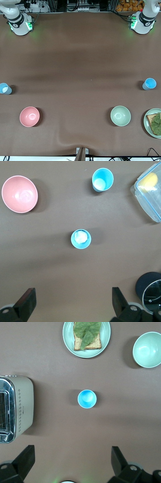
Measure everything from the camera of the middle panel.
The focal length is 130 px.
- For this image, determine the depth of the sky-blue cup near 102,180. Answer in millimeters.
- Around 525 mm.
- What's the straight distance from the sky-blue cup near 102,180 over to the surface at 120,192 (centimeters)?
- About 9.0 cm.
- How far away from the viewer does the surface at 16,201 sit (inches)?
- Approximately 20.9 in.
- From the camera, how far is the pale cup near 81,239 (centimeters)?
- About 56.4 cm from the camera.
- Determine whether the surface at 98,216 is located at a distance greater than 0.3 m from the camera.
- yep
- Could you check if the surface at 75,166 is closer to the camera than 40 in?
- yep
